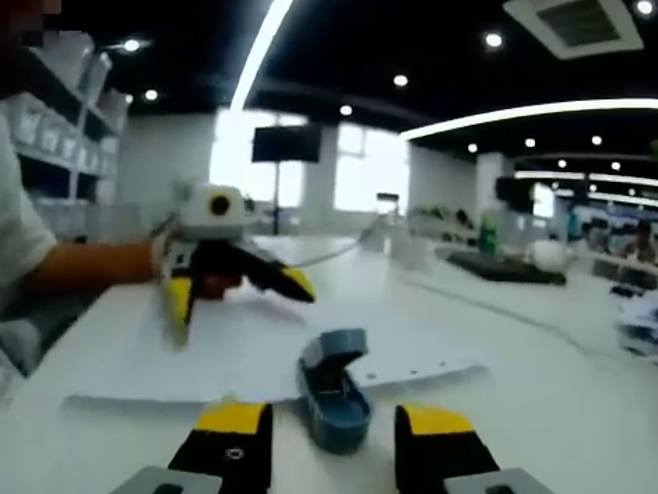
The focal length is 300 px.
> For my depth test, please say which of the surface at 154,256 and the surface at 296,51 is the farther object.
the surface at 296,51
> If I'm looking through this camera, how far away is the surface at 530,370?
about 0.182 metres
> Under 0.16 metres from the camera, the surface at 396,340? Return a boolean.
false
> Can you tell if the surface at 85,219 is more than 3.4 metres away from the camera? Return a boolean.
false
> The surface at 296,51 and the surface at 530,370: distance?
about 3.820 metres
